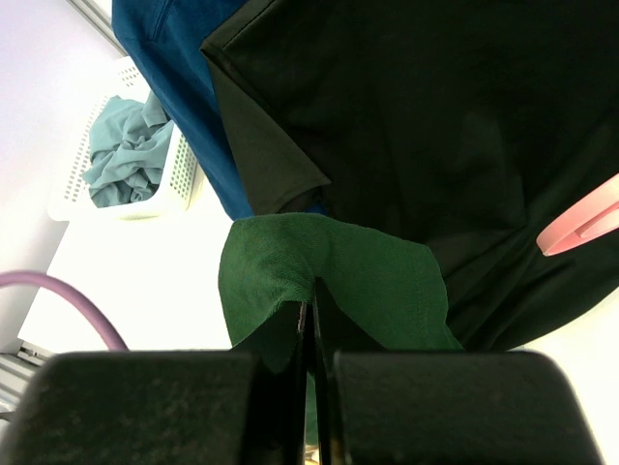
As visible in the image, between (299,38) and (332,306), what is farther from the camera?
(299,38)

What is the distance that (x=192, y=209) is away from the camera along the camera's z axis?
683mm

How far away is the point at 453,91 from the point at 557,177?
0.574 feet

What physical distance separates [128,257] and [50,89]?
0.40 m

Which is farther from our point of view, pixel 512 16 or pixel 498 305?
pixel 498 305

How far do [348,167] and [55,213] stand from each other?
586mm

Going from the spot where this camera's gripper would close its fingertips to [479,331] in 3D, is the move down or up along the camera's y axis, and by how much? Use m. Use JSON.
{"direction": "down", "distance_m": 0.090}

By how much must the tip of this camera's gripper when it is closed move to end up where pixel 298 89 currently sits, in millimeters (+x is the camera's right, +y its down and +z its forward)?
(-9, -125, 122)

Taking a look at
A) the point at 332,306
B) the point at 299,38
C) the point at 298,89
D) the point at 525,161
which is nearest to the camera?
the point at 332,306

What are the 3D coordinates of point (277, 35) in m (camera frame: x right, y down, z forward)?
(-0.023, -0.126, 0.236)

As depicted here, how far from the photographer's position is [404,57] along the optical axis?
25.6cm

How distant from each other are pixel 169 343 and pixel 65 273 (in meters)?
0.32

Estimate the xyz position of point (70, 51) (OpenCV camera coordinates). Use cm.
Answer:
(-51.8, -39.3, 79.7)

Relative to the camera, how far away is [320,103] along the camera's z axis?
0.28 metres

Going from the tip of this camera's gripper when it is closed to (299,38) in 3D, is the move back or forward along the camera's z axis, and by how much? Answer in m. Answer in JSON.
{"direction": "forward", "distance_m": 0.089}

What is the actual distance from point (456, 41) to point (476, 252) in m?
0.25

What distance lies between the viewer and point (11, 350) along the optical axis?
751 millimetres

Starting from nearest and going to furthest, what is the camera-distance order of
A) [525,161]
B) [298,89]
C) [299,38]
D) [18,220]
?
[299,38] < [298,89] < [525,161] < [18,220]

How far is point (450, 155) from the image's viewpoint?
13.35 inches

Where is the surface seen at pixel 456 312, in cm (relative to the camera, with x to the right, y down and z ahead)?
(16.7, 8.9, 44.2)

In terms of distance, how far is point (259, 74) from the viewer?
0.26 m

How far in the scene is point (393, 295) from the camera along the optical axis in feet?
0.56

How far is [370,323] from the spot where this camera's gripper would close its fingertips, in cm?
3.4

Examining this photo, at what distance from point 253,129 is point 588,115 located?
0.946 ft

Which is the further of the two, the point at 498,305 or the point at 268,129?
the point at 498,305

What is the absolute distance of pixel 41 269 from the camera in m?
0.80

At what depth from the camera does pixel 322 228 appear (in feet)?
0.50
